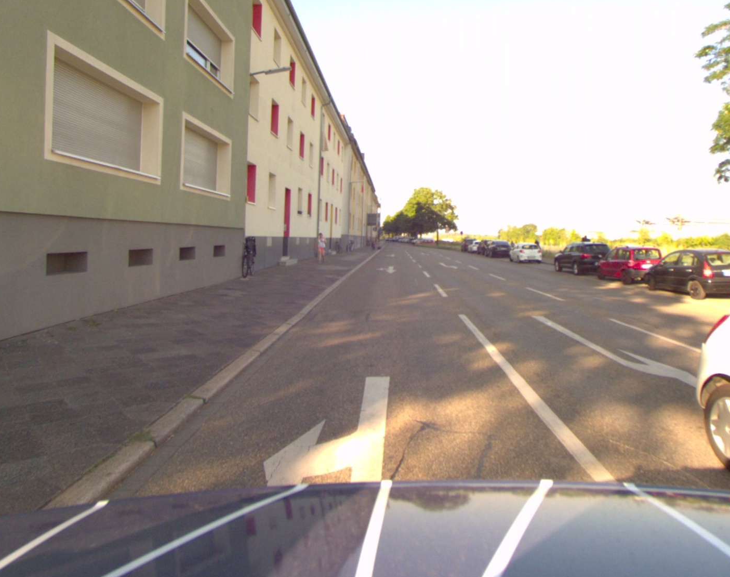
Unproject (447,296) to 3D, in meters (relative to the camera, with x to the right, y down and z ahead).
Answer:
(2.29, 0.18, 13.03)

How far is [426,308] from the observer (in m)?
10.9

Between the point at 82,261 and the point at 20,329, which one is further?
the point at 82,261

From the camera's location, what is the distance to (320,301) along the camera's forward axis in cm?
1202

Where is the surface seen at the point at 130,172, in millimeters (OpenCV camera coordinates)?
(-4484, -2237, 9139)

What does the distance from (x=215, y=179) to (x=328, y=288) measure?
4.58 meters

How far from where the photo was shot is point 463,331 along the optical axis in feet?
26.7

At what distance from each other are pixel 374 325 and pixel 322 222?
23802mm

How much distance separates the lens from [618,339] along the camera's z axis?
792 cm

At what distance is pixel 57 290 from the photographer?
703cm

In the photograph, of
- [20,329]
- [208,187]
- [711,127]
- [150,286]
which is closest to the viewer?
[20,329]

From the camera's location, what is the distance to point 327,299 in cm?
1267

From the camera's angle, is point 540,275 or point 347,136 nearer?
point 540,275

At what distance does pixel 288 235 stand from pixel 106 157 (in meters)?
14.4

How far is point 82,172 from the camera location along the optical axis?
285 inches

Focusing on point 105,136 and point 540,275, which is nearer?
point 105,136

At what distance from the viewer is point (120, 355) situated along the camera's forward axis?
646 cm

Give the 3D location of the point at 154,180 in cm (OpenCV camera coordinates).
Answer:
(-413, -215, 936)

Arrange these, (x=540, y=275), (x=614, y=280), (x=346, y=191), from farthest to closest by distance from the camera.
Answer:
(x=346, y=191), (x=540, y=275), (x=614, y=280)

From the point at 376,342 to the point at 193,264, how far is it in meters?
6.11

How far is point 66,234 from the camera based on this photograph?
23.3 feet

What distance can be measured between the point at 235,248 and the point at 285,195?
24.5 feet

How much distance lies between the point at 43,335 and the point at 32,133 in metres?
2.73
